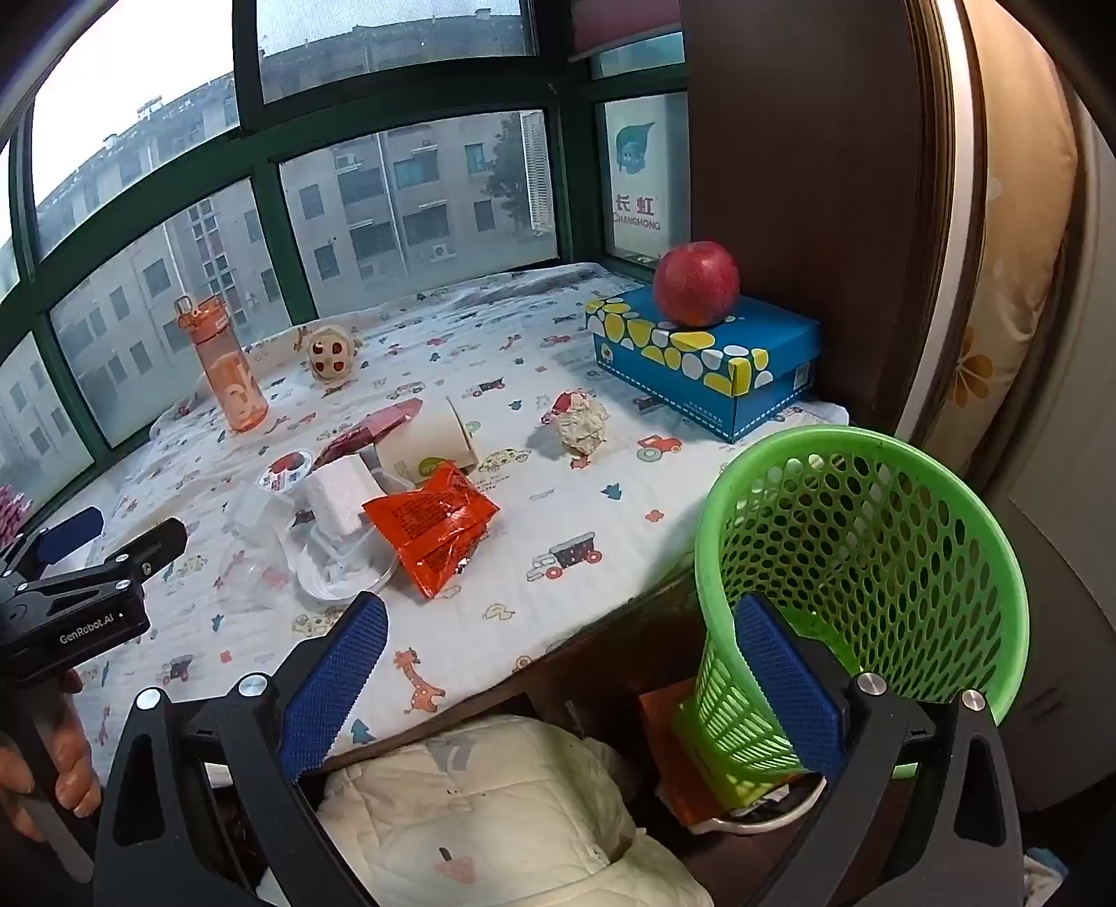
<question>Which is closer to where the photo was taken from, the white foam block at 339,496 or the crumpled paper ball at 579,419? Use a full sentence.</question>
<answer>Out of the white foam block at 339,496 and the crumpled paper ball at 579,419, closest to the camera is the white foam block.</answer>
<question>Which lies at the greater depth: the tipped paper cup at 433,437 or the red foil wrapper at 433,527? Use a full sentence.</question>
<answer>When the tipped paper cup at 433,437 and the red foil wrapper at 433,527 are compared by camera distance, the farther is the tipped paper cup.</answer>
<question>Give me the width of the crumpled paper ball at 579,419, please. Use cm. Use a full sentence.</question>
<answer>Side to side, the width of the crumpled paper ball at 579,419 is about 5.5 centimetres.</answer>
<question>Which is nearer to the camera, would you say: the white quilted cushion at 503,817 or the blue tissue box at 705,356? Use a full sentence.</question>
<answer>Comparing the white quilted cushion at 503,817 with the blue tissue box at 705,356, the nearer to the camera is the white quilted cushion.</answer>
